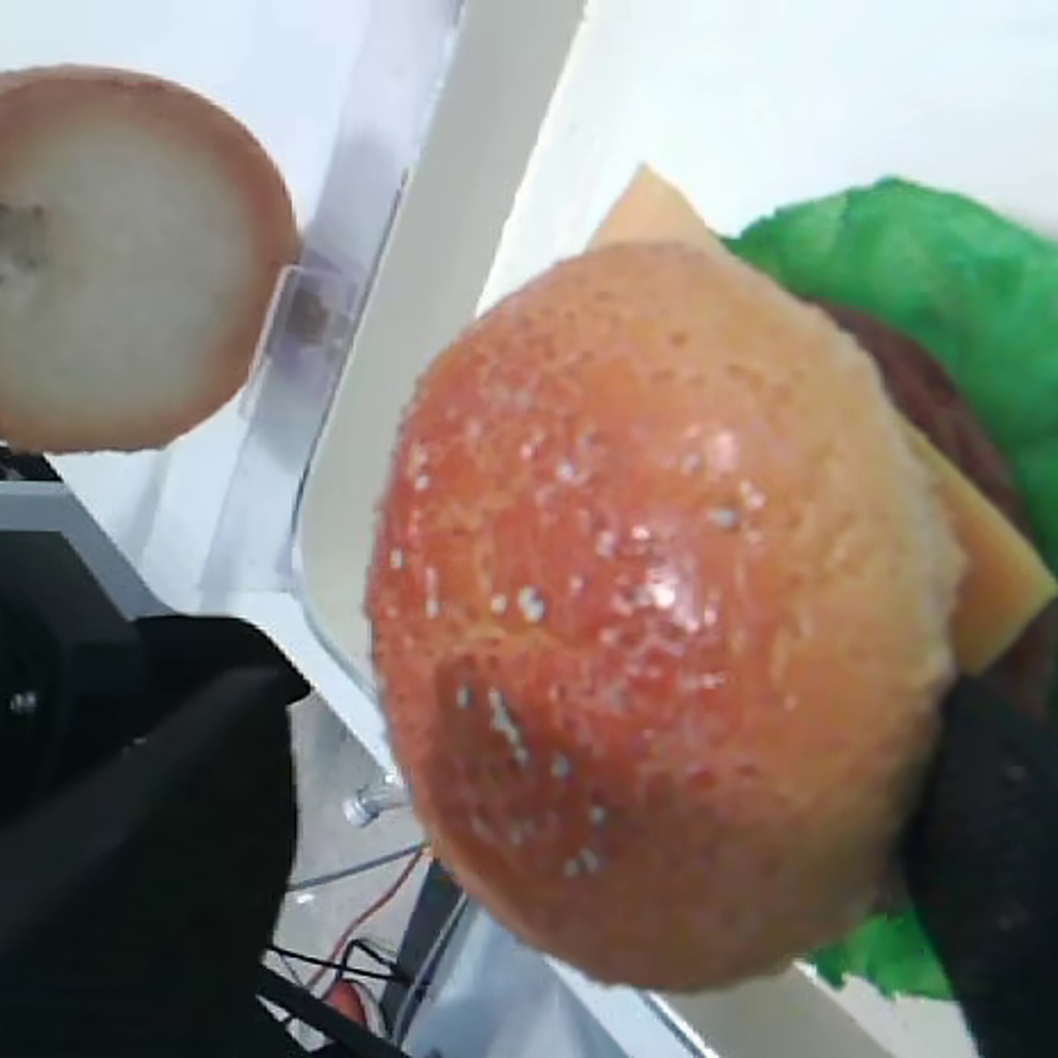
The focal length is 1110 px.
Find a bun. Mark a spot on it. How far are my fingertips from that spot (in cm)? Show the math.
Where the fingertips would meet: pixel (597, 740), depth: about 12.2 cm
Bun: pixel (80, 240), depth: about 25.3 cm
Forward = object depth - fingertip depth = 25.3 - 12.2 = 13.1 cm
Right of the fingertips: about -11.7 cm
Down from the fingertips: about -8.6 cm
Straight-line distance = sqrt(forward^2 + right^2 + down^2) = sqrt(13.1^2 + (-11.7)^2 + (-8.6)^2) = 19.6 cm
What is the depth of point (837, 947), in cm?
17.0
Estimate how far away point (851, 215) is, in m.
0.17
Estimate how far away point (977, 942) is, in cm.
10.3
